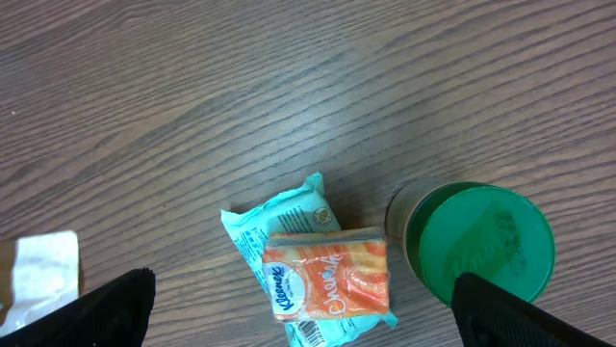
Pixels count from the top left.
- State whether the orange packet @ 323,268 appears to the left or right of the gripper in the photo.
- right
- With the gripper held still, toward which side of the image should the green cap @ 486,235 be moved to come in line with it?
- left
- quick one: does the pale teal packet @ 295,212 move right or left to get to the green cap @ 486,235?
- right
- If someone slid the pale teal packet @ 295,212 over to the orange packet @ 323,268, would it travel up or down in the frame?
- down
